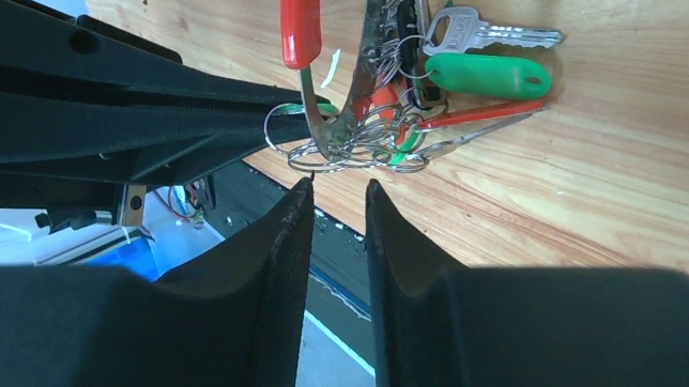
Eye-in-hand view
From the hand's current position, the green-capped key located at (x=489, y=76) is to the right.
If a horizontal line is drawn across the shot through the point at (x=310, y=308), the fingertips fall above it.
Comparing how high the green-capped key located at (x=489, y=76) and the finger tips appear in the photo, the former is higher.
